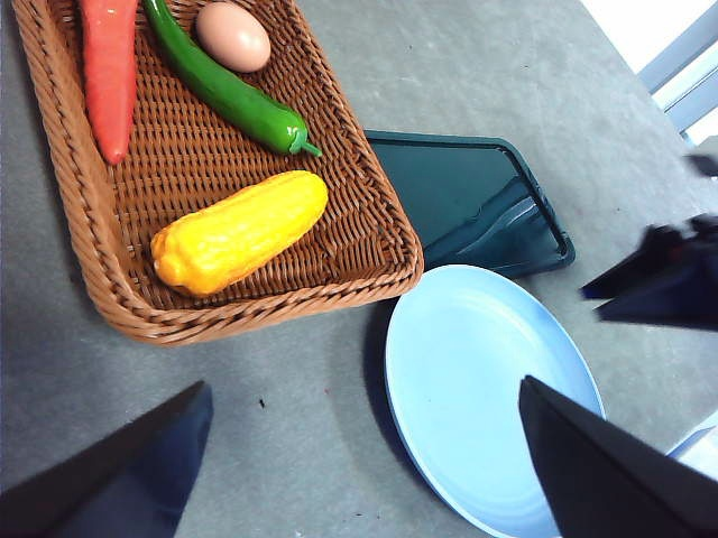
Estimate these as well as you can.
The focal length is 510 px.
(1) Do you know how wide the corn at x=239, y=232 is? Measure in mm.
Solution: ~43 millimeters
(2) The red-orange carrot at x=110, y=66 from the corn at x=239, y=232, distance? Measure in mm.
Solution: ~138 millimeters
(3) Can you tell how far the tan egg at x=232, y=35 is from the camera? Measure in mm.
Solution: ~381 millimeters
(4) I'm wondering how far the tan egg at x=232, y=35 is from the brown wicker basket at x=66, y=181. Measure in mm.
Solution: ~199 millimeters
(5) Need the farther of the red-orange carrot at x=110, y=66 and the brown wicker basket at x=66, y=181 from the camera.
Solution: the red-orange carrot
